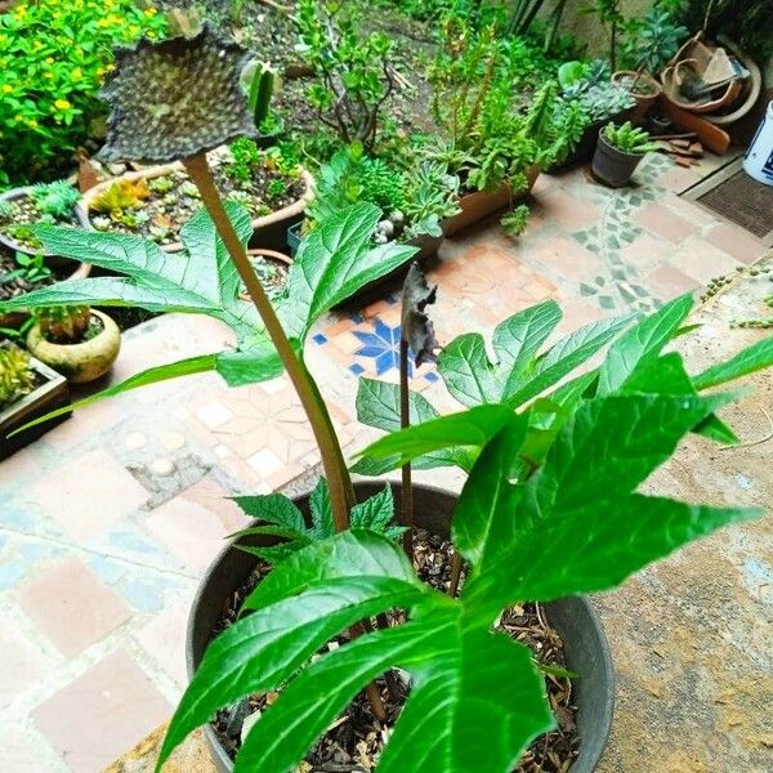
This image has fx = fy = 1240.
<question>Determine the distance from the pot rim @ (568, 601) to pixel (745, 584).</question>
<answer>about 270 millimeters</answer>
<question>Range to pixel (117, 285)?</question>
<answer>about 616 millimeters</answer>
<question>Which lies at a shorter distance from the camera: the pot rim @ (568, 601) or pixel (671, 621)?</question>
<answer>the pot rim @ (568, 601)</answer>
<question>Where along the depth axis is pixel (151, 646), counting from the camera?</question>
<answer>about 1081 millimeters</answer>
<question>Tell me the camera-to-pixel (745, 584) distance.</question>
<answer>about 941 millimeters</answer>
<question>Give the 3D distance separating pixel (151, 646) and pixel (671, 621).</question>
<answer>about 455 millimeters</answer>
